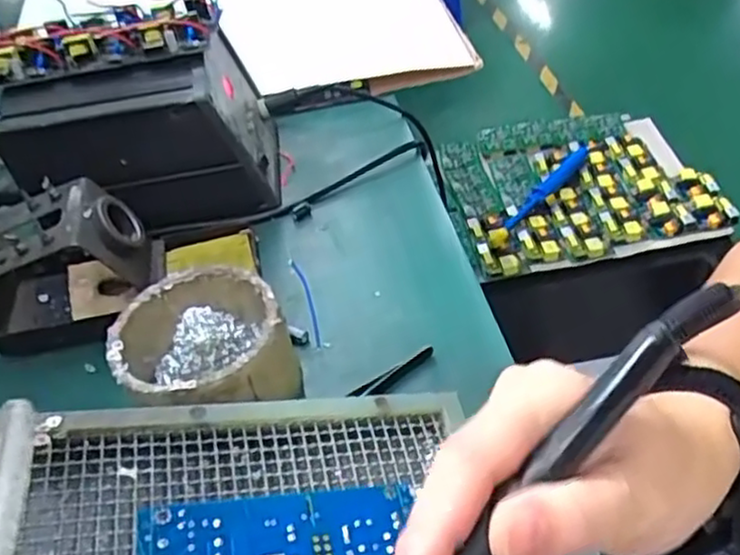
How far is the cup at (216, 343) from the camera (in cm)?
38.5
